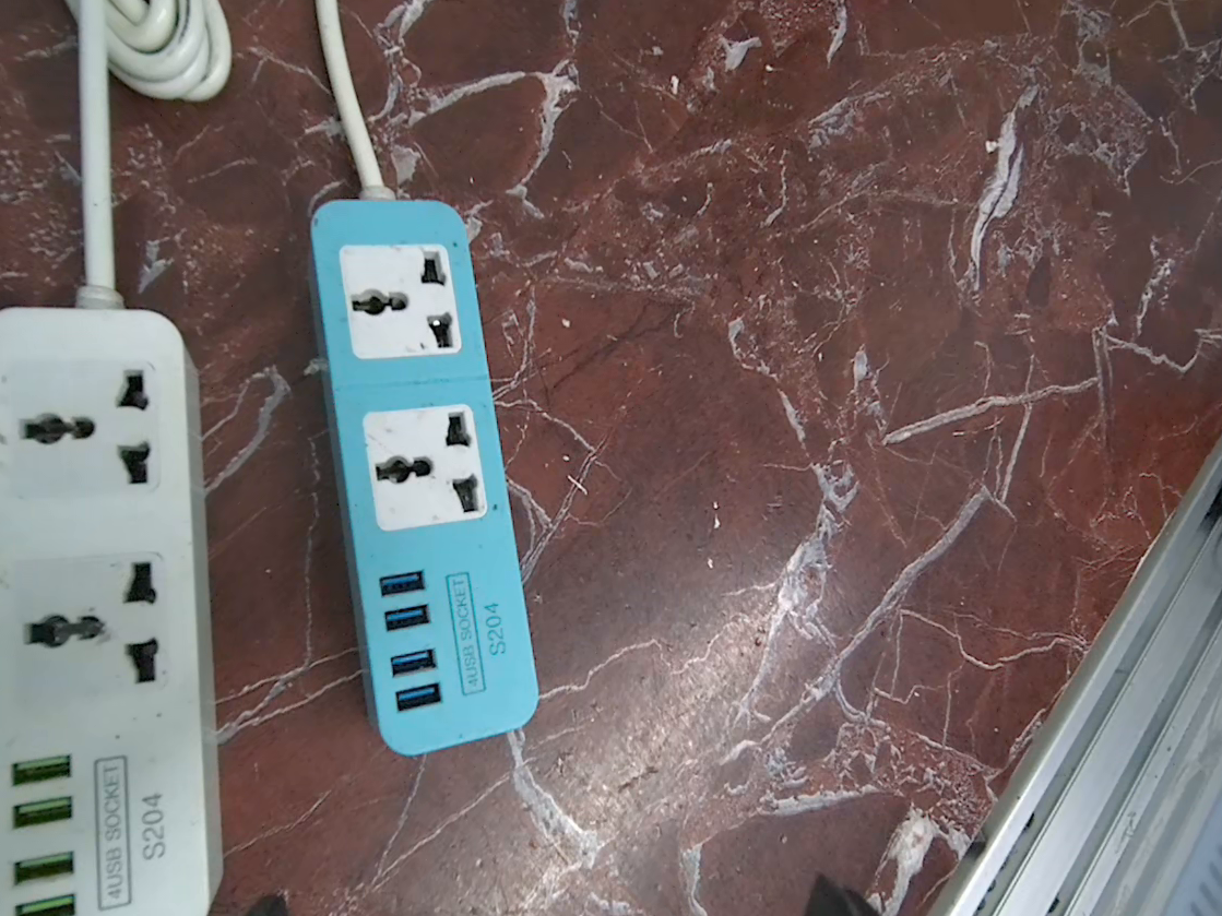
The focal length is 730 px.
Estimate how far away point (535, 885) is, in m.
0.248
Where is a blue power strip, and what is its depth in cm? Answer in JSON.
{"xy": [415, 420], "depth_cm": 22.6}
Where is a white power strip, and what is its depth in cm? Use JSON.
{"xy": [102, 807], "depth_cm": 18.5}
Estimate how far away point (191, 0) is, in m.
0.223
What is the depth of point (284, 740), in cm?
22.9
